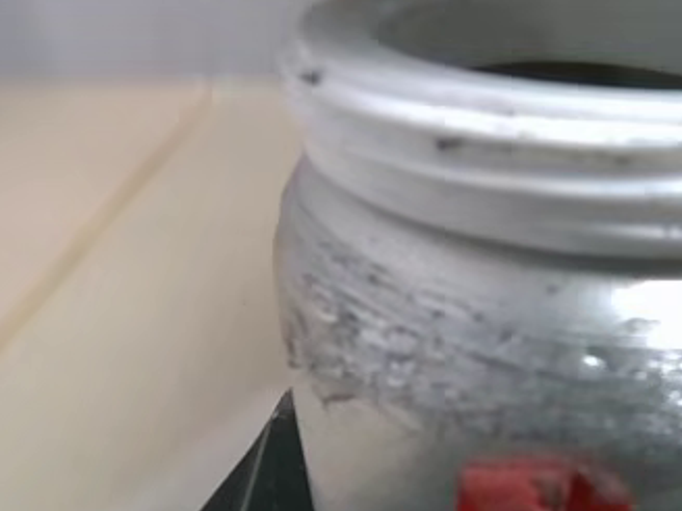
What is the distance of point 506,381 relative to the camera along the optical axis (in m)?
0.051

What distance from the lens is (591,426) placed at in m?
0.050

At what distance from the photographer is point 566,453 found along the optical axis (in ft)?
0.167

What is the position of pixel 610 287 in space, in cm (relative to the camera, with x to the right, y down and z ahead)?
(1.7, 0.2, 5.0)

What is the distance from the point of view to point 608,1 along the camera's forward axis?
6.7 centimetres

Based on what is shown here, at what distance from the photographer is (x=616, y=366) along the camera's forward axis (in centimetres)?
5.0

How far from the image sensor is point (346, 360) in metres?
0.056

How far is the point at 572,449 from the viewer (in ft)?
0.167

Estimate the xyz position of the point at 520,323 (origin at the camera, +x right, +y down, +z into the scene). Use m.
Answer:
(0.011, 0.004, 0.051)

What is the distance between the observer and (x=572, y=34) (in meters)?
0.069

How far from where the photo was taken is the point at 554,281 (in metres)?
0.051

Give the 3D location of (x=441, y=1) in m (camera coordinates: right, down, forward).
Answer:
(0.008, -0.020, 0.067)
